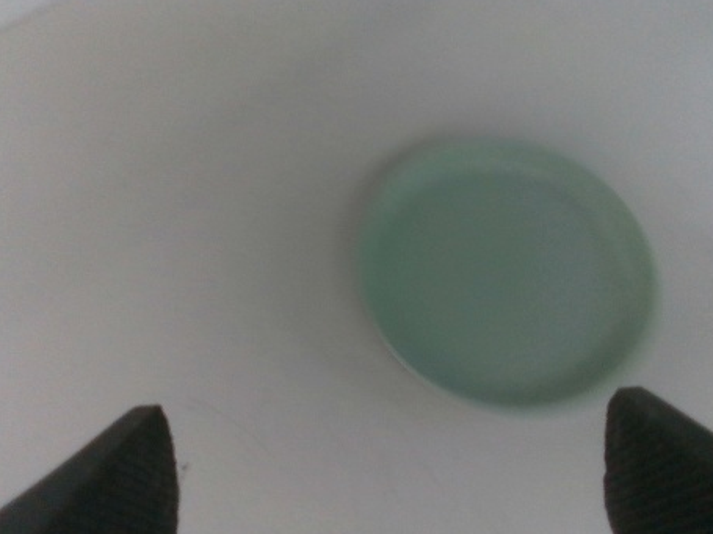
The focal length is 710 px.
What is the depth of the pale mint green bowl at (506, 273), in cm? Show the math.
Actual size ≈ 18.9 cm
Edge pixels: (361, 274), (652, 274)
Size in the image = 652 − 361 = 291 px
Distance = focal length × actual size / size in the image = 710 × 18.9 / 291 = 46.1 cm
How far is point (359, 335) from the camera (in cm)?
45.0
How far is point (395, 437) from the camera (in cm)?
42.1
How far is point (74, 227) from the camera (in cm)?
48.4
